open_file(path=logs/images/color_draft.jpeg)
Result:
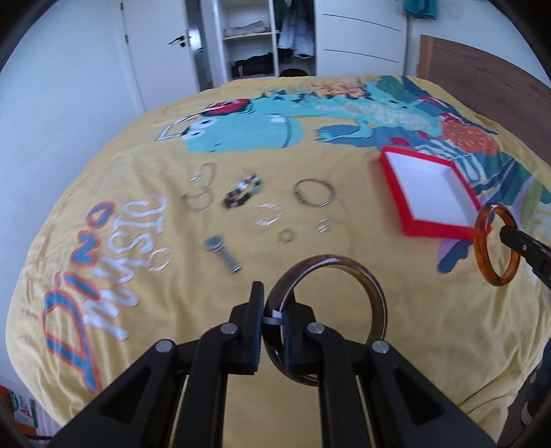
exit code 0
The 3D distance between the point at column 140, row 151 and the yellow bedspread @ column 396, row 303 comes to 73.0 cm.
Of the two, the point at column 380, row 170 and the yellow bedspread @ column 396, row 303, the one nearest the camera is the yellow bedspread @ column 396, row 303.
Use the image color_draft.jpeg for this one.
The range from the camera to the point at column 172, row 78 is 136.0 cm.
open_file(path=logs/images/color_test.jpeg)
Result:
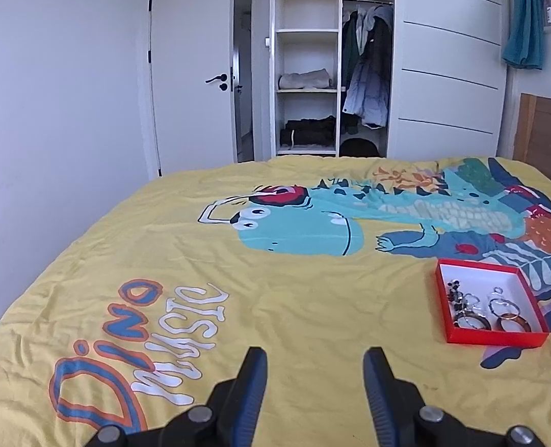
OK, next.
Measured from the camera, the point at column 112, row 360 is 42.7 cm away.
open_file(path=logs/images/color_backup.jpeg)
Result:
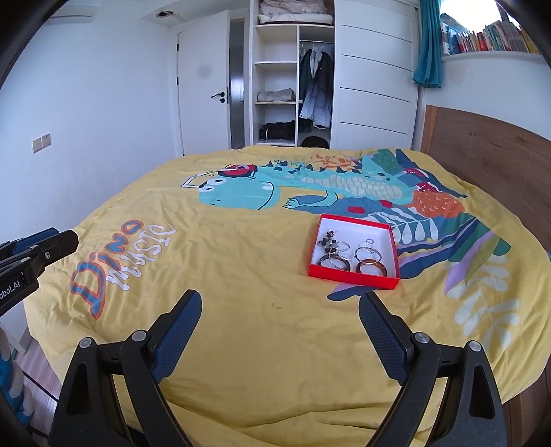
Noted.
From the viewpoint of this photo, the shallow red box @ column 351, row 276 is 42.7 cm away.
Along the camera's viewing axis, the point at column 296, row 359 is 29.9 cm out.
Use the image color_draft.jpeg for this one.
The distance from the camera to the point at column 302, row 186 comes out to 36.8 cm.
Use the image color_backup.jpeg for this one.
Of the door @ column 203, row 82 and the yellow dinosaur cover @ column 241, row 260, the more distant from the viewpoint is the door.
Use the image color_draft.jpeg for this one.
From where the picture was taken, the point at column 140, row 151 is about 53.0 cm away.
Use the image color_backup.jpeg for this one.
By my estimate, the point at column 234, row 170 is 99.6 cm from the camera.
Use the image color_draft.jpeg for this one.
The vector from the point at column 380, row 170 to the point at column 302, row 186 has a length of 17.1 cm.
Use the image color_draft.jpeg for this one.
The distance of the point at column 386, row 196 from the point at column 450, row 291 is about 19.6 cm.
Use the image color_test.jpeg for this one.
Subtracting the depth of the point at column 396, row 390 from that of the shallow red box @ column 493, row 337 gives 31.9 cm.
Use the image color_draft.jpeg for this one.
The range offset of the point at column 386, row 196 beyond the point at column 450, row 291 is 12.1 cm.
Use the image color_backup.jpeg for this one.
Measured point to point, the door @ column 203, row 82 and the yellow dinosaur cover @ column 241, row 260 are 213.0 cm apart.
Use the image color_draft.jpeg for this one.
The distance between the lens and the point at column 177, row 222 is 33.1 cm.
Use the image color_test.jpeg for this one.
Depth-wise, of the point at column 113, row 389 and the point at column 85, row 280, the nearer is the point at column 113, row 389.
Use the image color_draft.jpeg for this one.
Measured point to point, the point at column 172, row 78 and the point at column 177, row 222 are 184.8 cm apart.
